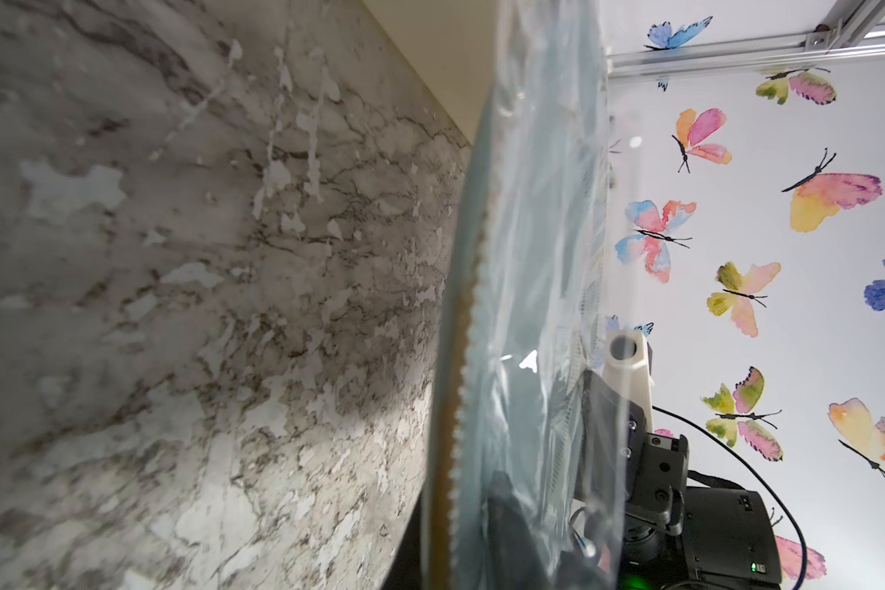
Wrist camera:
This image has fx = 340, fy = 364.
Query: hmm, the plastic wrap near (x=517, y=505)... left of my hand or right?
Result: right
